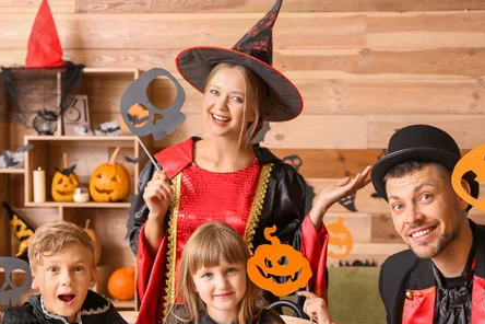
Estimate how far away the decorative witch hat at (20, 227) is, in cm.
421.5
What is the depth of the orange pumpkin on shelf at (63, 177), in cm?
412.1
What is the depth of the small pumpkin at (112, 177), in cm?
405.9
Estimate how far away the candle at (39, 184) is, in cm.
410.2
